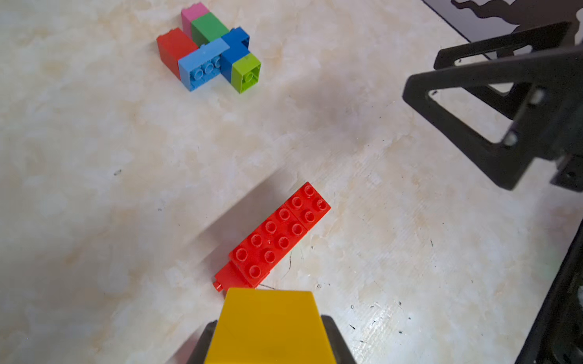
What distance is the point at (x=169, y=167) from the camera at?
27.6 cm
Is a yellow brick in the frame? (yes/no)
Yes
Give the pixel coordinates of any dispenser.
No dispenser in this image
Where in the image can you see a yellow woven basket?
Yellow woven basket not visible
